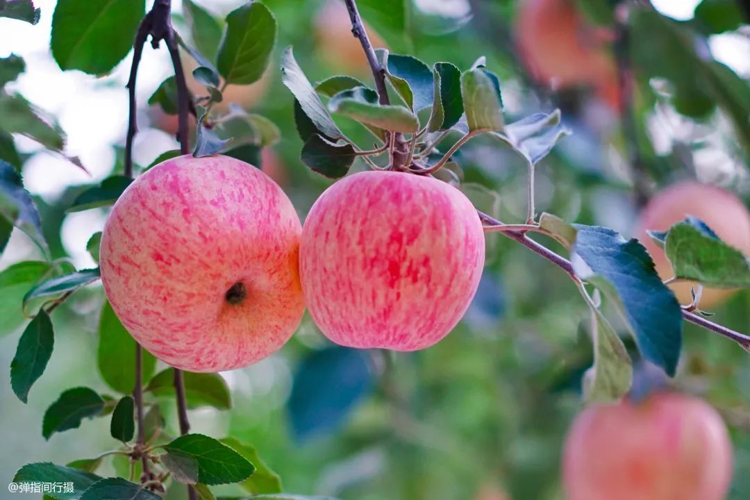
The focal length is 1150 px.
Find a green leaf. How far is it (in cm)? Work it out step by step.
Position in the image: (632, 291)
Edges: (578, 225), (678, 357)
Span in the image = √((678 − 578)² + (357 − 225)²) = 166 px
Actual span ≈ 6.1 cm
Distance from the camera = focal length × actual span ÷ span in the image = 1150 × 6.1 ÷ 166 = 42.3 cm
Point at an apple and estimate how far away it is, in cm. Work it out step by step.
Position in the image: (205, 263)
Edges: (167, 160), (241, 365)
Span in the image = √((241 − 167)² + (365 − 160)²) = 218 px
Actual span ≈ 8.6 cm
Distance from the camera = focal length × actual span ÷ span in the image = 1150 × 8.6 ÷ 218 = 45.4 cm
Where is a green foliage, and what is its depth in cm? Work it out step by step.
Position in the image: (31, 355)
Edges: (18, 398), (46, 312)
Span in the image = √((46 − 18)² + (398 − 312)²) = 90 px
Actual span ≈ 3.8 cm
Distance from the camera = focal length × actual span ÷ span in the image = 1150 × 3.8 ÷ 90 = 48.6 cm
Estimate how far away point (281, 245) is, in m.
0.47
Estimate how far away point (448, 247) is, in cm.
44.5
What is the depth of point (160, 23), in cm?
52.6
